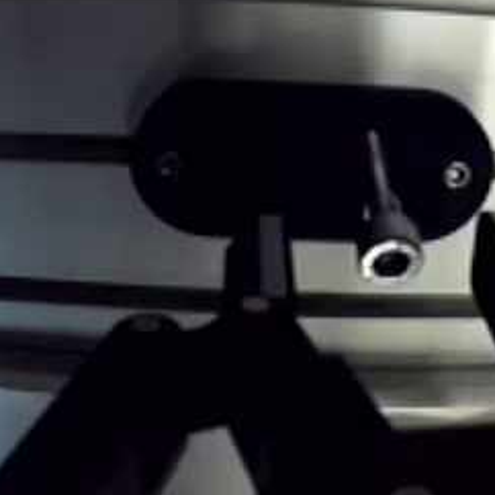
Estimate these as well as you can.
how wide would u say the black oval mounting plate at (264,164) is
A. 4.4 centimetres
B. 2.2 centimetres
A
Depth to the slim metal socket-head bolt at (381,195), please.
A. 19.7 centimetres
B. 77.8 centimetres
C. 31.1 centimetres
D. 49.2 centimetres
A
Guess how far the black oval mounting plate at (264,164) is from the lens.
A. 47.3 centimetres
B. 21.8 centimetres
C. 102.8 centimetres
B
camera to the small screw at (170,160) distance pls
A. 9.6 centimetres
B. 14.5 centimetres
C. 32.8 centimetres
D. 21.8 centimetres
D
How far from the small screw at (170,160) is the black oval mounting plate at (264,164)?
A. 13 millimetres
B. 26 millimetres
B
